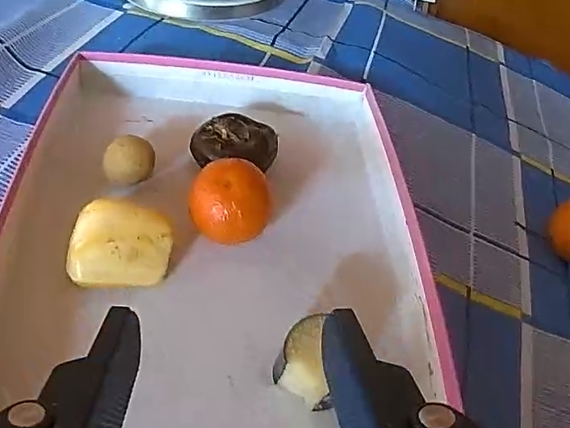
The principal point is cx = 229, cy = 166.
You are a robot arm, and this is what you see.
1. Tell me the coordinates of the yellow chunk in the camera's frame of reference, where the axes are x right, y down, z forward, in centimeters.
(-4.5, 2.3, 20.1)
